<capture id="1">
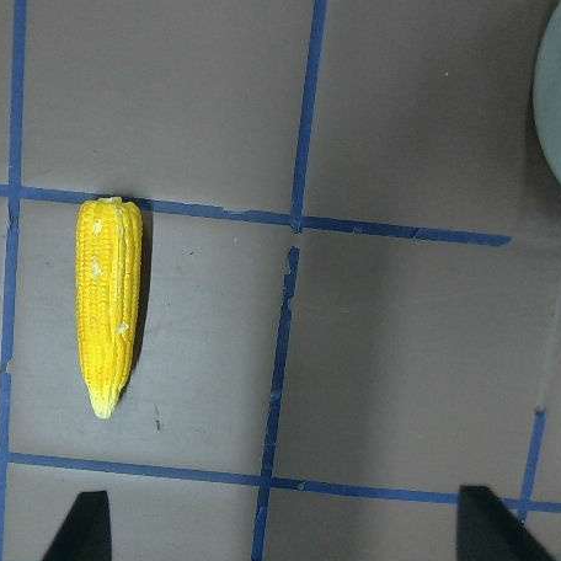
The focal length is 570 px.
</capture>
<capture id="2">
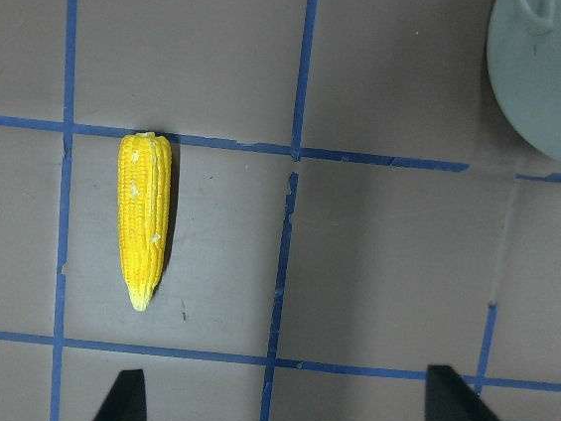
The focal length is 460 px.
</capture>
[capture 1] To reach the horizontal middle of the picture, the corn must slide right.
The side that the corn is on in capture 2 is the left.
